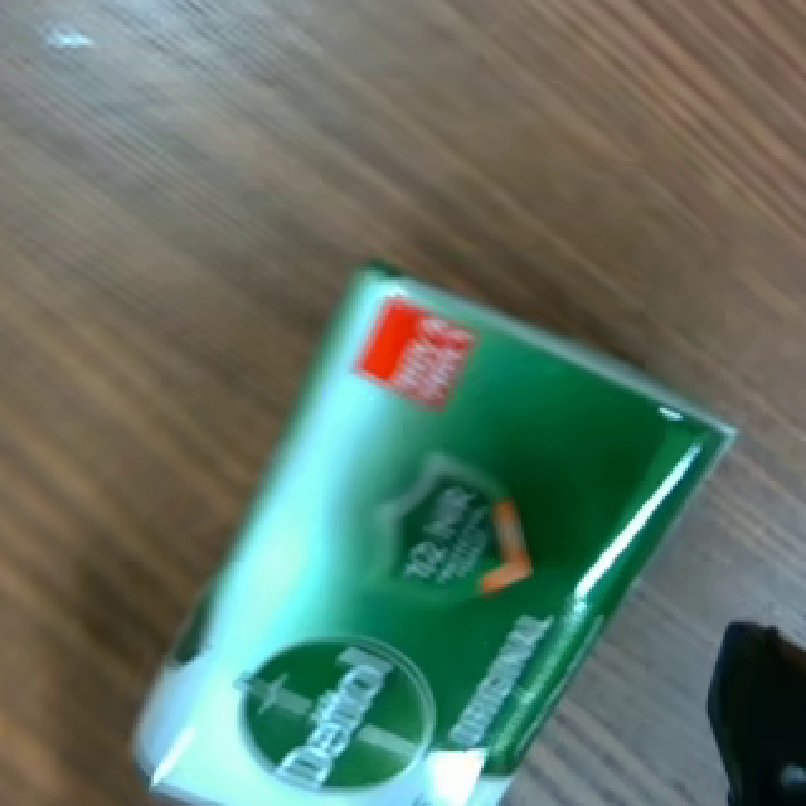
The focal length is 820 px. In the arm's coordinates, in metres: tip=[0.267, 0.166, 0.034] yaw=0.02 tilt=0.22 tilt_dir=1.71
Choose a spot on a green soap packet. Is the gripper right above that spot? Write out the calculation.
Green soap packet: at (492, 462)
Where the gripper would land: (320, 564)
Error right in the picture: about 0.024 m
Error up in the picture: about 0.017 m
Picture right, in the arm's axes = (cos(yaw), sin(yaw)) = (cos(0.02), sin(0.02)) = (1.000, 0.020)
Picture up, in the arm's axes = (-sin(yaw), cos(yaw)) = (-0.020, 1.000)
Move = error right * picture right + error up * picture up = 0.024 * (1.000, 0.020) + 0.017 * (-0.020, 1.000) = (0.024, 0.017) m
Goal = tip + move = (0.267, 0.166) + (0.024, 0.017) = (0.291, 0.183) m
Distance to move = sqrt(0.024^2 + 0.017^2) = 0.029 m
Lined up (within 0.02 m)? 0.029 >= 0.02, so no
